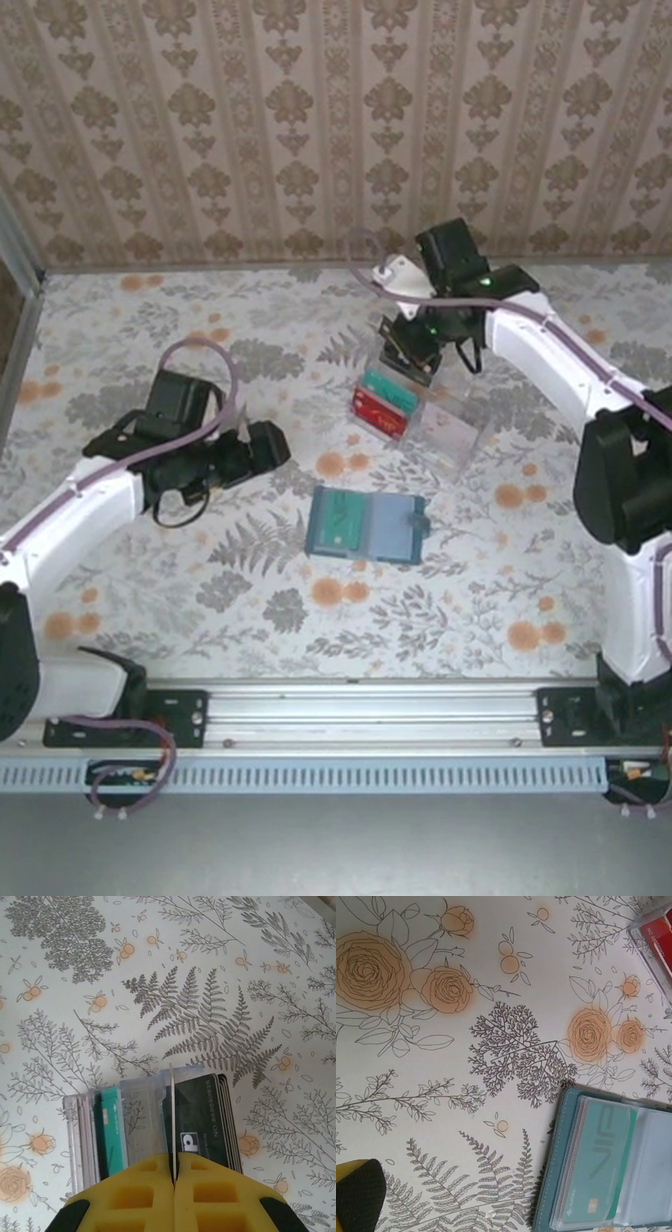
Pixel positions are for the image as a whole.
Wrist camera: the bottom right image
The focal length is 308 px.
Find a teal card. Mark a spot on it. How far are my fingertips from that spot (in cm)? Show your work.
Where the fingertips would meet: at (532, 1173), depth ~ 9.4 cm
Teal card: at (598, 1163), depth ~ 22.6 cm
Forward = object depth - fingertip depth = 22.6 - 9.4 = 13.2 cm
Right of the fingertips ~ 5.1 cm
Down from the fingertips ~ 4.2 cm
Total distance = sqrt(forward**2 + right**2 + down**2) = sqrt(13.2**2 + 5.1**2 + 4.2**2) = 14.8 cm
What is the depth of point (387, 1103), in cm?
16.5
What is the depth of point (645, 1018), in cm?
25.2
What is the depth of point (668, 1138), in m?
0.26
